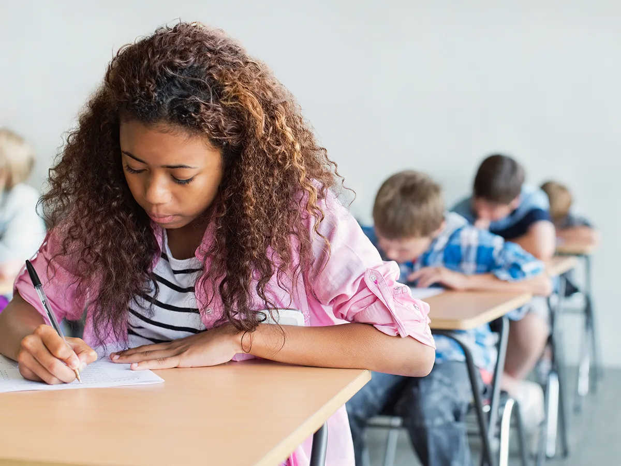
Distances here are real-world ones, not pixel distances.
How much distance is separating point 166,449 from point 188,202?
1.48 feet

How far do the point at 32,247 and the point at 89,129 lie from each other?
1.65 m

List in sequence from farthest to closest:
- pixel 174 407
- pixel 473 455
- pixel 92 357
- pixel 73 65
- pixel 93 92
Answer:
pixel 73 65 → pixel 473 455 → pixel 93 92 → pixel 92 357 → pixel 174 407

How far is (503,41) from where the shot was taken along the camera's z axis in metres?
4.27

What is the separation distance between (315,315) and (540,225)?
2.22 m

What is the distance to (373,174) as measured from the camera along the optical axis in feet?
14.5

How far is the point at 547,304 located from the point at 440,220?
2.92 feet

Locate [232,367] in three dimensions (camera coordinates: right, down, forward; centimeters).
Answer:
(-12, 20, 109)

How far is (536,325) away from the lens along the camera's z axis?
2678mm

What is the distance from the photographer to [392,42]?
172 inches

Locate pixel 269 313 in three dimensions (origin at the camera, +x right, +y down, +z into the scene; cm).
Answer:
(-6, 12, 114)

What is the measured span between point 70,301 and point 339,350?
1.66 feet

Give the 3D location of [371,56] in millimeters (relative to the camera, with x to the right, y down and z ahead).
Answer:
(367, -1054, 4395)

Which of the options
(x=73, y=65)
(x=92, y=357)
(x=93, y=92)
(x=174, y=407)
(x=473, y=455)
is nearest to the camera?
(x=174, y=407)

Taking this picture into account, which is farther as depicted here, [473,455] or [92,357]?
[473,455]

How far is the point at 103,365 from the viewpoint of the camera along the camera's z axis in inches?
43.2

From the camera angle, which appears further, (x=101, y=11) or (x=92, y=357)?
(x=101, y=11)

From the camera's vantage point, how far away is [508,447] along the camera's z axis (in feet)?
9.55

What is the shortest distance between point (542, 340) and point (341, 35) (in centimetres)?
240

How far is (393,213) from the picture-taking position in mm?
2146

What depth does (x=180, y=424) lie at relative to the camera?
803mm

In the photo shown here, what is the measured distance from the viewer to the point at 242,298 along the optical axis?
3.64 ft
